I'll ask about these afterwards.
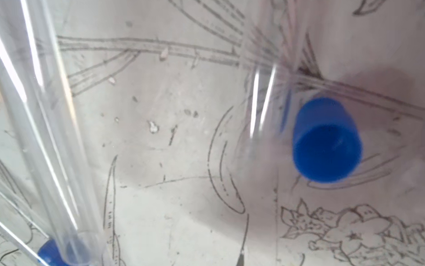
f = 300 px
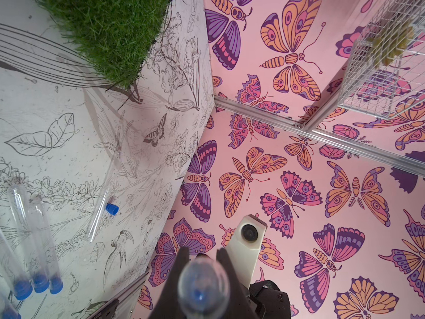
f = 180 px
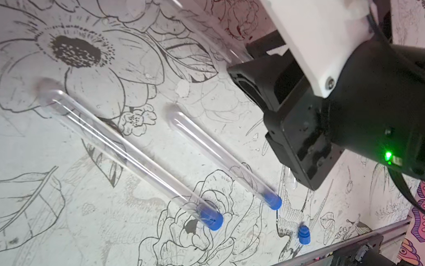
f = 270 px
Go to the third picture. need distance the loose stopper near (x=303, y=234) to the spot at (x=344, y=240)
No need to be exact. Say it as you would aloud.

One hundred sixty-four millimetres.

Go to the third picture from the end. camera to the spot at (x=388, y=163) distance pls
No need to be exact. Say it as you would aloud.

Ninety-two millimetres.

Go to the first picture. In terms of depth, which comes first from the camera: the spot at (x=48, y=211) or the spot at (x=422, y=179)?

The spot at (x=422, y=179).

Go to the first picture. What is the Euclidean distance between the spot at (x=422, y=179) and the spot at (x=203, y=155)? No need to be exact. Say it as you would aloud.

Sixty-five millimetres.

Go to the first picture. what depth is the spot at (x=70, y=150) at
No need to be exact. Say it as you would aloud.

One hundred fifteen millimetres.

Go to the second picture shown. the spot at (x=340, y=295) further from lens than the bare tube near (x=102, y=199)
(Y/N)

Y.

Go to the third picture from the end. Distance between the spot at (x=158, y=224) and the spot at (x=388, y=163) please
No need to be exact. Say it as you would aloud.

Eighty-four millimetres.

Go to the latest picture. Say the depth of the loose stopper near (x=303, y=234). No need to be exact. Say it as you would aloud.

Three hundred forty-three millimetres.

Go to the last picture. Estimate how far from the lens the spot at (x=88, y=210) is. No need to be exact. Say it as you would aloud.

One hundred ninety-eight millimetres.

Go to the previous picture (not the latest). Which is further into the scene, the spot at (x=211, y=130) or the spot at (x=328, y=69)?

The spot at (x=211, y=130).

